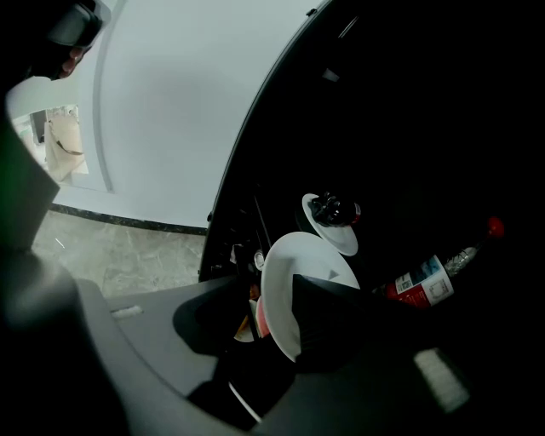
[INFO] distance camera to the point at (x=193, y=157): 41.3 centimeters
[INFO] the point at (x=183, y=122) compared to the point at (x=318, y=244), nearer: the point at (x=318, y=244)
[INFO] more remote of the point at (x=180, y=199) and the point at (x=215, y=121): the point at (x=180, y=199)
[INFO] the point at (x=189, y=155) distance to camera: 40.2 centimeters
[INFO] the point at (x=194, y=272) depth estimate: 63.9 centimeters
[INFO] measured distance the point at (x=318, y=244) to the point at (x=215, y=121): 46.2 centimeters
